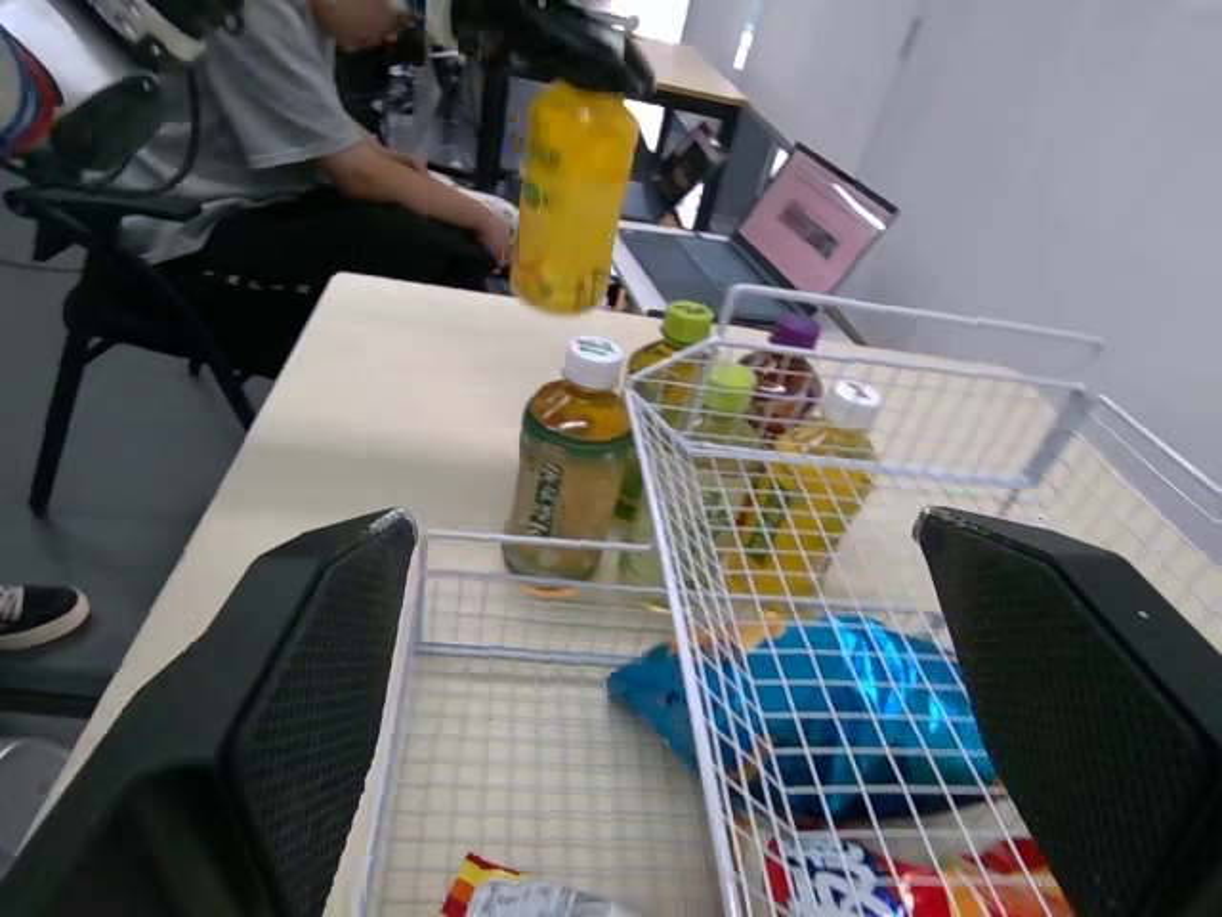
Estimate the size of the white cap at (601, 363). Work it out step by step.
Actual size ~ 2.9 cm
Edges: (565, 357), (623, 368)
Size in pixels = sqrt((623 - 565)**2 + (368 - 357)**2) = 59 px
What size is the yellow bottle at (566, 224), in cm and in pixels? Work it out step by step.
Actual size ~ 12.1 cm
Edges: (552, 309), (589, 91)
Size in pixels = sqrt((589 - 552)**2 + (309 - 91)**2) = 221 px
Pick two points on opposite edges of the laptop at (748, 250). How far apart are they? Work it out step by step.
Actual size ~ 34.9 cm
Edges: (659, 293), (873, 191)
Size in pixels = sqrt((873 - 659)**2 + (293 - 191)**2) = 237 px
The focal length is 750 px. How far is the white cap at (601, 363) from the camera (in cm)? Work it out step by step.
Depth = focal length * actual size / size in pixels = 750 * 2.9 / 59 = 36.9 cm
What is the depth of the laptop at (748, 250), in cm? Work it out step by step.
Depth = focal length * actual size / size in pixels = 750 * 34.9 / 237 = 110.4 cm
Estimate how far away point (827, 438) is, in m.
0.40
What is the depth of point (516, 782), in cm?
33.3
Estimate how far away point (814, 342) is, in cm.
43.9
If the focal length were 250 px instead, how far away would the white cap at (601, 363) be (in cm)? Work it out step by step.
Depth = focal length * actual size / size in pixels = 250 * 2.9 / 59 = 12.3 cm
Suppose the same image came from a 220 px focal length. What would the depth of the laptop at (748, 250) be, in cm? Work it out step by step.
Depth = focal length * actual size / size in pixels = 220 * 34.9 / 237 = 32.4 cm
